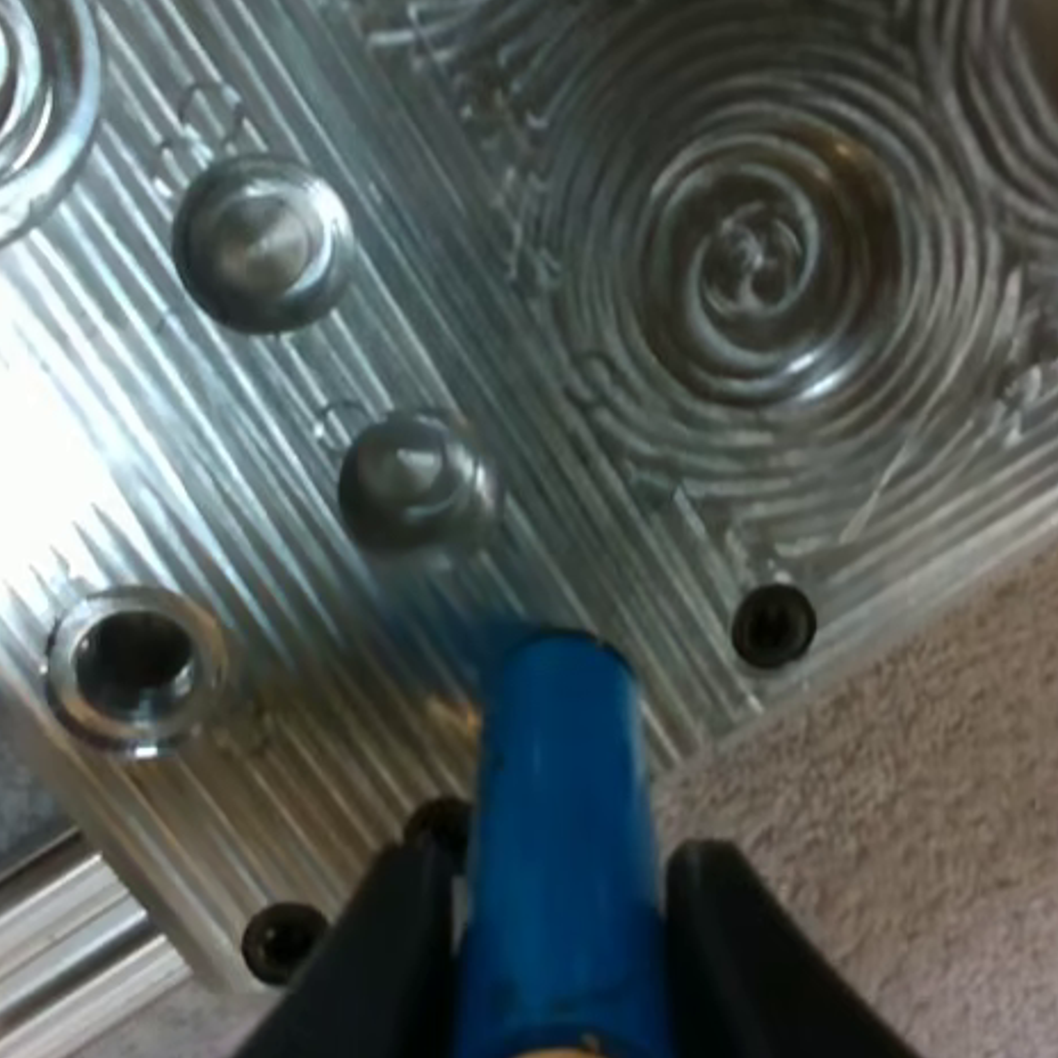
* **the metal fixture at pixel 263,229 - width:** 1.8 centimeters
* **distant one of the metal fixture at pixel 263,229, the blue cylinder at pixel 562,970:** the metal fixture
* **dist the blue cylinder at pixel 562,970 to the metal fixture at pixel 263,229:** 8.3 centimeters
